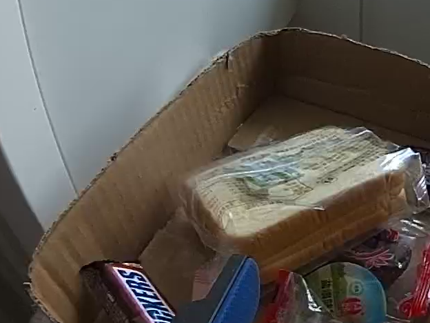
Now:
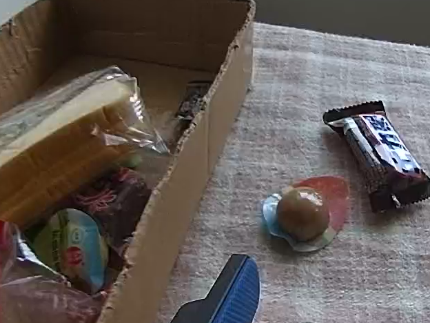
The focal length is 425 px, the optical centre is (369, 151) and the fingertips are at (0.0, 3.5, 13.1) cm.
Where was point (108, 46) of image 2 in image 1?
[309, 93]
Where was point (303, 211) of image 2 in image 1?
out of view
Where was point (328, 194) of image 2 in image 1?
out of view
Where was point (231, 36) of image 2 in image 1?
out of view
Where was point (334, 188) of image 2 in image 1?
out of view
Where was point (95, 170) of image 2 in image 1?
[365, 228]
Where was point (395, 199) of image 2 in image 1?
out of view
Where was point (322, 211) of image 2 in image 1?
out of view
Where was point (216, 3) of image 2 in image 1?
out of view
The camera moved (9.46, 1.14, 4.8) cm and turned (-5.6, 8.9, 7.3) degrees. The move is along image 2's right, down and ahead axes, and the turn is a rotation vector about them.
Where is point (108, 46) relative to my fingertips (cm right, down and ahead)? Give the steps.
Same point in image 1: (309, 93)
Lens distortion: too large to triangulate
Estimated depth ~ 27.3 cm
Right of the camera ~ -19.9 cm
Down from the camera ~ -8.0 cm
Offset = (right, down, depth) - fingertips = (-19.9, -8.0, 27.3) - (0.0, 3.5, 13.1) = (-19.9, -11.5, 14.2) cm
Between the fingers? no
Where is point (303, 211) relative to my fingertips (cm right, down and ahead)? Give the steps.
Same point in image 1: out of view, so can't triangulate
Estimated depth ~ 20.6 cm
Right of the camera = (x - centre x) * depth / focal length = (303 - 369) * 20.6 / 425 = -3.2 cm
Down from the camera = (y - centre y) * depth / focal length = (211 - 151) * 20.6 / 425 = 2.9 cm
Offset = (right, down, depth) - fingertips = (-3.2, 2.9, 20.6) - (0.0, 3.5, 13.1) = (-3.2, -0.6, 7.5) cm
Between the fingers? no
